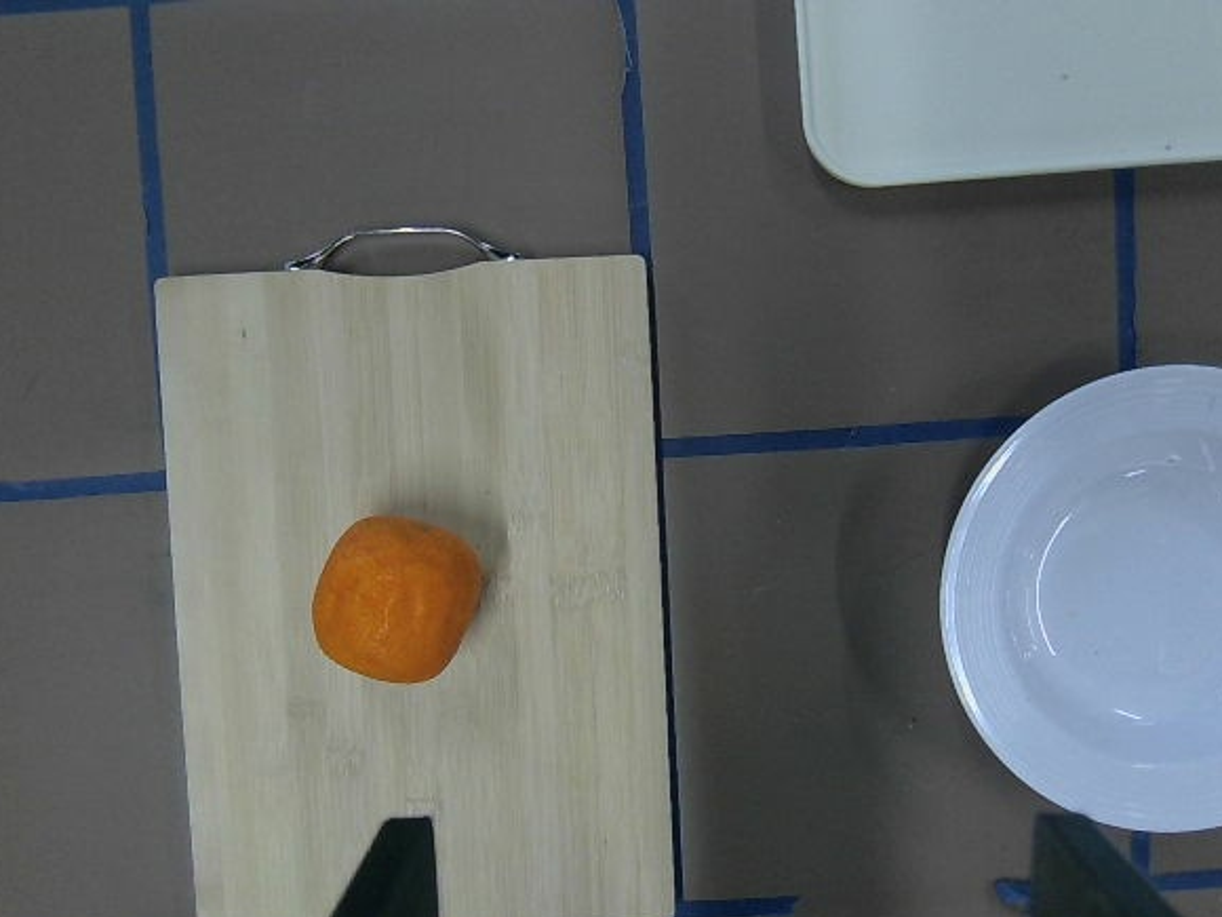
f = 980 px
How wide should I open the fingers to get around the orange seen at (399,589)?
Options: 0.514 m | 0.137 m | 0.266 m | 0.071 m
0.071 m
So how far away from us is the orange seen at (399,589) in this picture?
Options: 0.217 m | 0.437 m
0.437 m
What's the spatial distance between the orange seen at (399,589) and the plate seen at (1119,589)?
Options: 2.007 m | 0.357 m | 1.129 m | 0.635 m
0.357 m
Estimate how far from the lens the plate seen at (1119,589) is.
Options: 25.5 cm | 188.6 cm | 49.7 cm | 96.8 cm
49.7 cm
